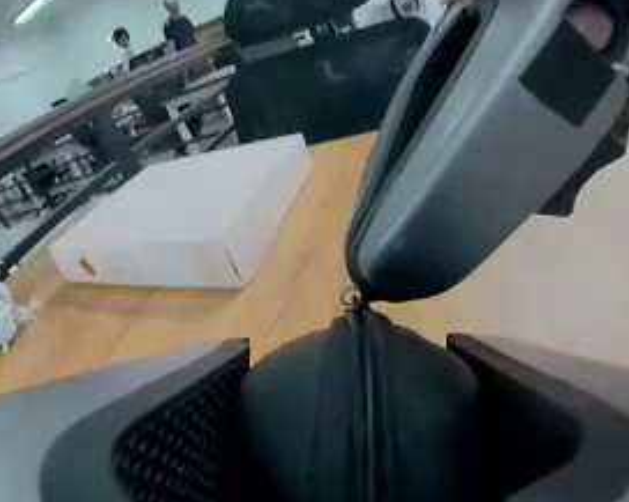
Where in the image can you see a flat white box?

[181, 227]

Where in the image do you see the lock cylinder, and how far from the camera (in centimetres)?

This photo doesn't show any lock cylinder.

